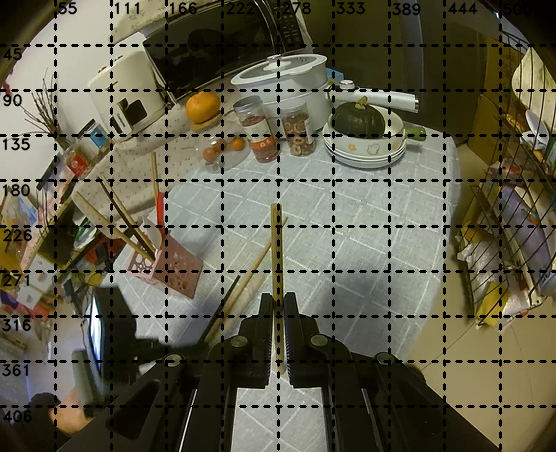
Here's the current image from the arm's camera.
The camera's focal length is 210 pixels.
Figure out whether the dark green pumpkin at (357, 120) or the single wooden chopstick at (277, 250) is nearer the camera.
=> single wooden chopstick
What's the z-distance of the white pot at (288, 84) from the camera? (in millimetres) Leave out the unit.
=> 341
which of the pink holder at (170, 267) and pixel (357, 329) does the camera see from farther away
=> pink holder at (170, 267)
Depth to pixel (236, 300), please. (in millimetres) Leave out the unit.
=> 306
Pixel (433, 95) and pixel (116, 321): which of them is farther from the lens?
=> pixel (433, 95)
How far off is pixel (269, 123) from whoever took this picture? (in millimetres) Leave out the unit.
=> 427
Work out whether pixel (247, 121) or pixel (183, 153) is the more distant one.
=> pixel (183, 153)
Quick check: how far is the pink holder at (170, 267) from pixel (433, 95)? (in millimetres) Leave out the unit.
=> 794
